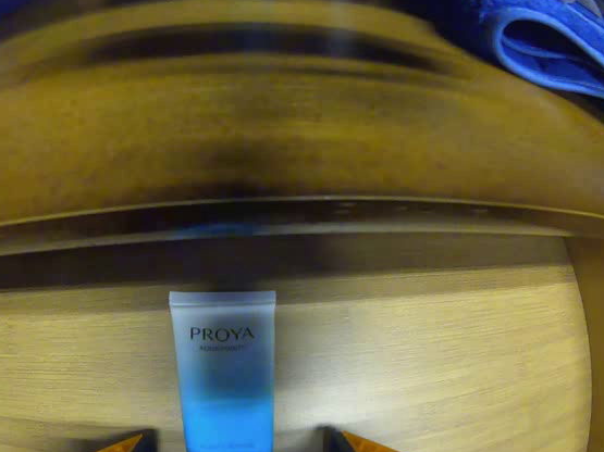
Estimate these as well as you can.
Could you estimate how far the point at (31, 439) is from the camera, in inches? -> 4.3
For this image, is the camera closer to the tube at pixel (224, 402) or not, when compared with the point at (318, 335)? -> yes
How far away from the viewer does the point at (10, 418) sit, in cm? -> 11.2
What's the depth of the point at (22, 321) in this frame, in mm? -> 138
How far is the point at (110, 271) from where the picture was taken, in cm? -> 15.4
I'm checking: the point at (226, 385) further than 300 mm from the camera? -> no
